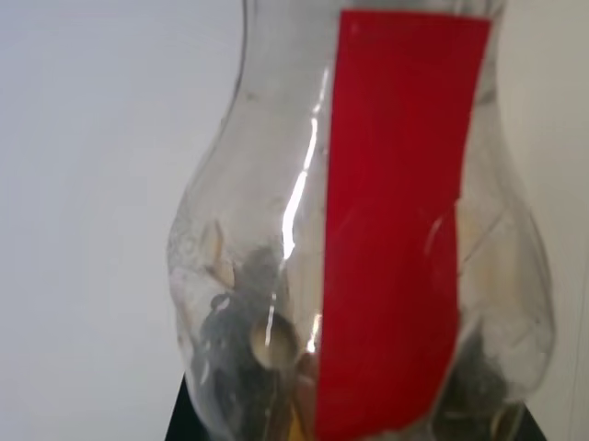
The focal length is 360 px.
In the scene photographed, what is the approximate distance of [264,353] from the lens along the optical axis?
2.62 inches

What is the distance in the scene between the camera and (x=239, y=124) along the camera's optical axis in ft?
0.628

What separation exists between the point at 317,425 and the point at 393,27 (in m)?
0.186

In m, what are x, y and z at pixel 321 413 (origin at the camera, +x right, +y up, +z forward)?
(0.004, -0.034, 0.064)

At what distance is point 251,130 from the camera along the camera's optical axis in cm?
19.0

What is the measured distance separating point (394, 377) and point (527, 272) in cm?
13.1

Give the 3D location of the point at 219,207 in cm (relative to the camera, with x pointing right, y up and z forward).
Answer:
(-4.0, 0.8, 18.9)

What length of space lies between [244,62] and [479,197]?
148mm

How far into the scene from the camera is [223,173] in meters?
0.192

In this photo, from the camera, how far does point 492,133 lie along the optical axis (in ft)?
0.640

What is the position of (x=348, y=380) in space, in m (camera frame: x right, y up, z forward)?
(0.012, -0.038, 0.087)

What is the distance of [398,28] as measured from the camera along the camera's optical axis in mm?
182

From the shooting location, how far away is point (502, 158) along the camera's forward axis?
0.195 metres

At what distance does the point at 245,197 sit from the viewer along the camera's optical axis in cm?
18.8

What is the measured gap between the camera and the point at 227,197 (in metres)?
0.189

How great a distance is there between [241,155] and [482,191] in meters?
0.131
